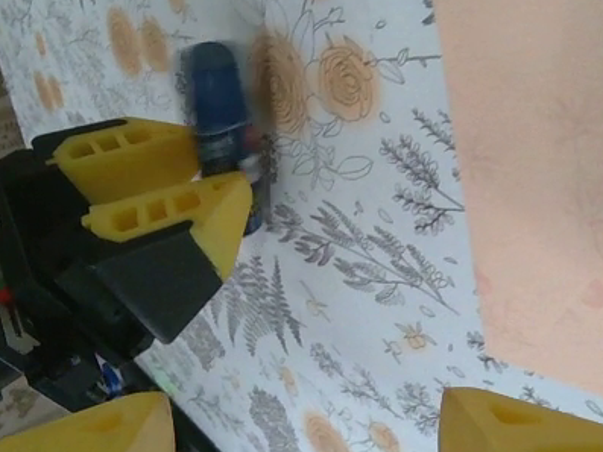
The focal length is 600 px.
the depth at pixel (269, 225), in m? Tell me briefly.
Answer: The distance from the camera to pixel (269, 225) is 0.279 m.
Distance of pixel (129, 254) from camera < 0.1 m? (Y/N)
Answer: N
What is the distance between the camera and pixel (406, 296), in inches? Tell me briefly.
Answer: Pixel (406, 296) sits 8.6 in from the camera.
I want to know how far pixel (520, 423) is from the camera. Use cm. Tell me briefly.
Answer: The depth of pixel (520, 423) is 7.9 cm.
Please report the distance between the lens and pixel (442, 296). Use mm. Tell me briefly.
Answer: The z-distance from the camera to pixel (442, 296) is 202 mm.
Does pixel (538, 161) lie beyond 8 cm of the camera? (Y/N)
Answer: Y
